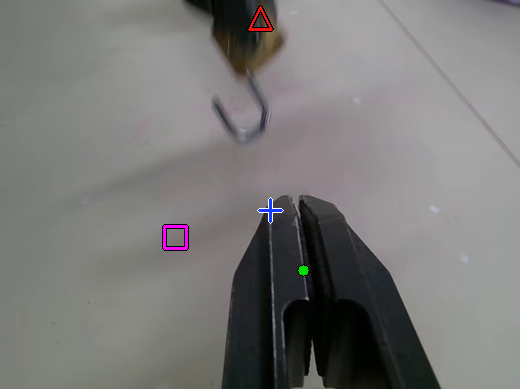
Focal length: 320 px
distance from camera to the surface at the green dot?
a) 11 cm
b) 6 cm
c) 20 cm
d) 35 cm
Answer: b) 6 cm
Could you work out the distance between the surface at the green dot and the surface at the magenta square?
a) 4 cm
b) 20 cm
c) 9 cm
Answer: c) 9 cm
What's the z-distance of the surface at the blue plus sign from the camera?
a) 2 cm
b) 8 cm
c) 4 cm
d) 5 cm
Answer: b) 8 cm
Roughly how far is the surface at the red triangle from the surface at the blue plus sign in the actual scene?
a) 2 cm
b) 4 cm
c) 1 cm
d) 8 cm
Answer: d) 8 cm
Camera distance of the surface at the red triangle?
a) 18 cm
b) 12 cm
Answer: b) 12 cm
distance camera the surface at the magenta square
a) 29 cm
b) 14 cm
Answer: b) 14 cm
